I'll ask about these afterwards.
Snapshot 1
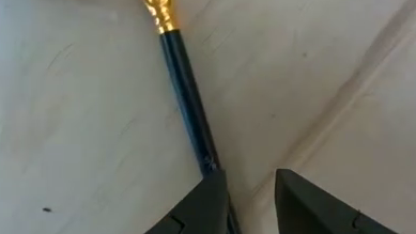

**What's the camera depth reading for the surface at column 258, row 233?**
About 5.0 in.

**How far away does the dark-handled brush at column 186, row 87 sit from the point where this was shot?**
About 4.9 in.

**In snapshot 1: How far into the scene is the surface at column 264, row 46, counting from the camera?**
About 4.8 in.

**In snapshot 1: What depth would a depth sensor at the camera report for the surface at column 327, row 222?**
About 2.7 in.

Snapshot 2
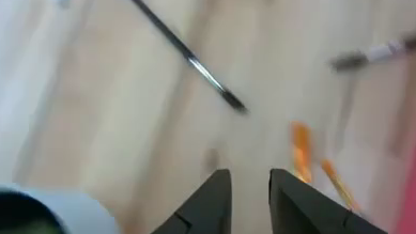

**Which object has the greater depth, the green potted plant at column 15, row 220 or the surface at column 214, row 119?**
The surface at column 214, row 119.

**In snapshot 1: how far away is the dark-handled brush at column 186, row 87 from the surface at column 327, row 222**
About 2.8 in.

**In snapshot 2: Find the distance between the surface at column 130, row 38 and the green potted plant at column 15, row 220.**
About 6.2 in.

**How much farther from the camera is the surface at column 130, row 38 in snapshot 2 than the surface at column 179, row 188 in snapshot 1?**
5.9 in.

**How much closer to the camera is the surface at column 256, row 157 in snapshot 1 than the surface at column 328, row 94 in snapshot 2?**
4.9 in.

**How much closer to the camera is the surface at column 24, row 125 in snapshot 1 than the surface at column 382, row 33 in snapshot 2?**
4.6 in.

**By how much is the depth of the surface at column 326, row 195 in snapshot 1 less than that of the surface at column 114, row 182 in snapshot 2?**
6.8 in.

